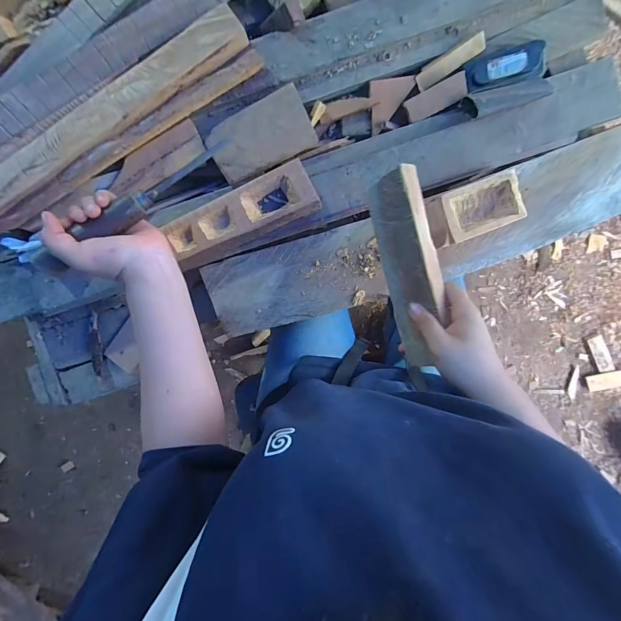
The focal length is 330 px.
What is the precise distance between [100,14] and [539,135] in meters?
0.616

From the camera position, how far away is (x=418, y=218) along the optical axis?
355 mm

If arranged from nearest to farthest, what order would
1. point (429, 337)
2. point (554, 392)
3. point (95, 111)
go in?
1. point (429, 337)
2. point (95, 111)
3. point (554, 392)

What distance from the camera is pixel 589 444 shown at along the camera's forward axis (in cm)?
117.2

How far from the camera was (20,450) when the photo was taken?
1.233 meters

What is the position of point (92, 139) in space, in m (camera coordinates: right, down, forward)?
(-0.287, -0.226, 0.432)

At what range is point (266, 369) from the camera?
0.581 meters

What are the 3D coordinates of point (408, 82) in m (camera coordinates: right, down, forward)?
(0.139, -0.321, 0.462)

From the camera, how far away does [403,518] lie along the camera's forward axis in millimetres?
173

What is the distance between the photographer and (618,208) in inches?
18.38

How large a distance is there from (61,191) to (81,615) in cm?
46.2

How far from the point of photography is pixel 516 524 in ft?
0.580

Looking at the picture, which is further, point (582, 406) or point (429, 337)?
point (582, 406)

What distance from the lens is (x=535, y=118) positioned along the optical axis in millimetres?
447

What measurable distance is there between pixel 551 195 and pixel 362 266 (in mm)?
285

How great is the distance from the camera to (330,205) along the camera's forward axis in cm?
45.7

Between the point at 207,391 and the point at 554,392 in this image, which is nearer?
the point at 207,391

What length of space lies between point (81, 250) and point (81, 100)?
27.5cm

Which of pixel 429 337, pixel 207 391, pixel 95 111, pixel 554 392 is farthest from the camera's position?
pixel 554 392

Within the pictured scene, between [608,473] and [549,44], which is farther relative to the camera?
[608,473]

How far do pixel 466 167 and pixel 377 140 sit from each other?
0.128m

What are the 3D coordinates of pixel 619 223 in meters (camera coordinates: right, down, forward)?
(1.053, -0.298, 1.117)

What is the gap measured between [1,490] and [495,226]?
1.779 m
